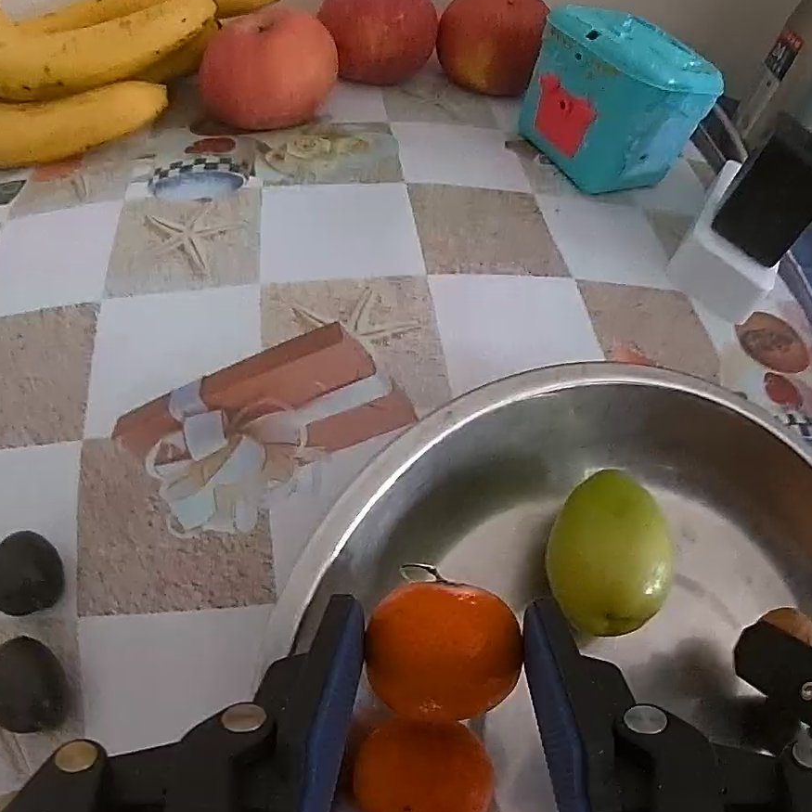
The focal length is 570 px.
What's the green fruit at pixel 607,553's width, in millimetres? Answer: Around 38 millimetres, I'd say.
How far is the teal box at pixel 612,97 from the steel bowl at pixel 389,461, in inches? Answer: Somewhere around 8.0 inches.
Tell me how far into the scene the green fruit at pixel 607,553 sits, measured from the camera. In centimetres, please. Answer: The green fruit at pixel 607,553 sits about 15.2 centimetres away.
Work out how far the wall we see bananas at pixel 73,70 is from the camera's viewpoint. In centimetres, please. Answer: The wall we see bananas at pixel 73,70 sits about 18.9 centimetres away.
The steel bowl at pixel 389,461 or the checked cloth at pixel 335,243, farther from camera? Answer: I think the checked cloth.
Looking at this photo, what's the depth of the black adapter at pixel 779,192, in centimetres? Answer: I'd say 19.6 centimetres.
